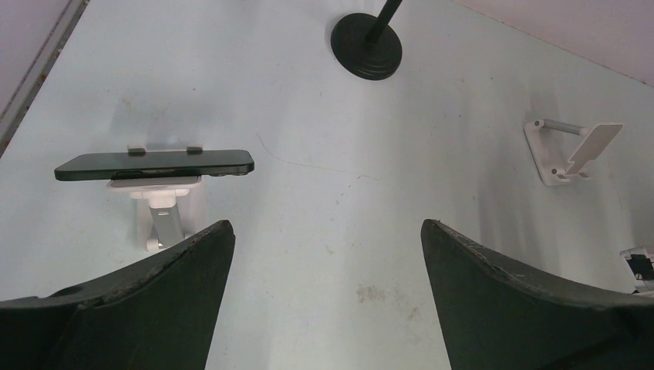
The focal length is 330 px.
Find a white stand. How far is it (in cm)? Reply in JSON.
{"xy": [559, 169], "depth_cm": 50.8}
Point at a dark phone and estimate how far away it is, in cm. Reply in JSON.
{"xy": [96, 166], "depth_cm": 25.4}
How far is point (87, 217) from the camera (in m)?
0.325
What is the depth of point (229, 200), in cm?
37.2
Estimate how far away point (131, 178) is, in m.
0.253
